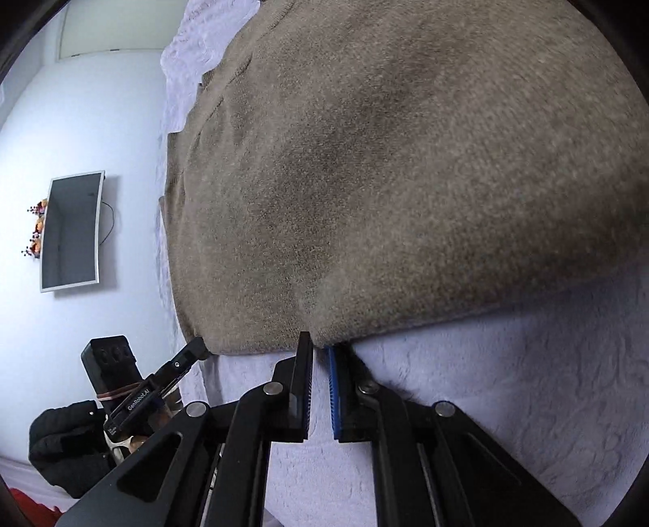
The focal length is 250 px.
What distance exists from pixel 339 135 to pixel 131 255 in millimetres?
1494

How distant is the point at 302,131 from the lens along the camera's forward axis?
0.346 feet

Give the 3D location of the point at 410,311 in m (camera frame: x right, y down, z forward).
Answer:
(0.031, 0.012, 0.082)

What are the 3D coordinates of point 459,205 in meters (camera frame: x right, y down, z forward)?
(0.041, -0.021, 0.064)

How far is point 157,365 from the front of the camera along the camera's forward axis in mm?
1074

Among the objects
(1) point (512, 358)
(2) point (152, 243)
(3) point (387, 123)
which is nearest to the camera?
(1) point (512, 358)

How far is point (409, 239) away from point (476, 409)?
66mm

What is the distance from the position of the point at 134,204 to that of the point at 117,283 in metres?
0.50

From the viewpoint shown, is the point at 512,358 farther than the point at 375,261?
No

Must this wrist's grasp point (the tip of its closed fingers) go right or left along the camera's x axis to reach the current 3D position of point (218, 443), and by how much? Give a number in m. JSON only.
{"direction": "left", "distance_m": 0.035}

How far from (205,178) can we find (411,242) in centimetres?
20.3

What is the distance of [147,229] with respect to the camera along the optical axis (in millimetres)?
1218

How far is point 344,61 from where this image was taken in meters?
0.08

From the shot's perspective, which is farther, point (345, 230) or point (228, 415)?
point (345, 230)

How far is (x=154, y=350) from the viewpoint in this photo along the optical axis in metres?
1.09

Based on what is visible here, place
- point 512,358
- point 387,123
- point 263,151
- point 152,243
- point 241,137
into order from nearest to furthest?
point 512,358, point 387,123, point 263,151, point 241,137, point 152,243

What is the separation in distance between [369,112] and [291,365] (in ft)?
0.37

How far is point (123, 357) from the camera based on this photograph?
0.22 m

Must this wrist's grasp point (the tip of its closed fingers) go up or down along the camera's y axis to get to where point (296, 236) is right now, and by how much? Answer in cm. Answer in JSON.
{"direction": "up", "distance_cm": 5.6}

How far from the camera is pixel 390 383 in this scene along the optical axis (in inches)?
3.70

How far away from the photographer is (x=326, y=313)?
110 millimetres

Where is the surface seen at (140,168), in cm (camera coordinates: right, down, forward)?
(-119.7, -71.7, 124.2)

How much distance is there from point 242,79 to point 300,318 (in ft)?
0.63

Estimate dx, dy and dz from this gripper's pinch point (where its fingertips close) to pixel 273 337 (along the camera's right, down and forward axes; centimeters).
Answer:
(-3.0, 0.1, 2.1)

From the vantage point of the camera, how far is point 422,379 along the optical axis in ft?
0.28

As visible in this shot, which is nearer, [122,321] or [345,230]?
[345,230]

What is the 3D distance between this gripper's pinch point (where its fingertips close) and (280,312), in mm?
31
